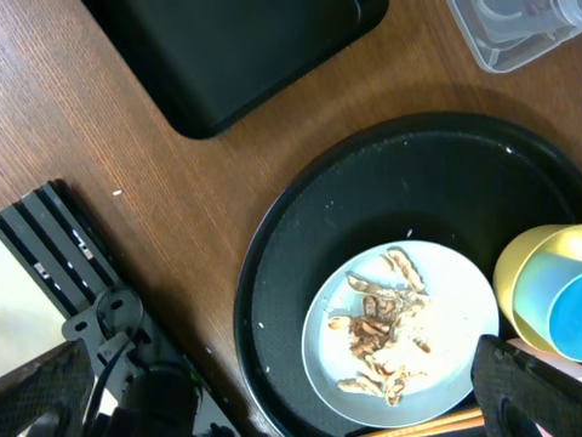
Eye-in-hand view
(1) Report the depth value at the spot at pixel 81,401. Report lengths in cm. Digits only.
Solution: 9.1
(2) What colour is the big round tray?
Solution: The big round tray is black.
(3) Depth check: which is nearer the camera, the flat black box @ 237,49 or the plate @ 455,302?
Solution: flat black box
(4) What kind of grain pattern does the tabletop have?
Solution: Wood
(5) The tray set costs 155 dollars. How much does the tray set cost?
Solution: 155 dollars
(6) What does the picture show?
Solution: A gripper is over a wooden table with a round tray holding a plate of brownish dried-looking pieces, cups and wooden sticks, near another tray and a clear plastic container.
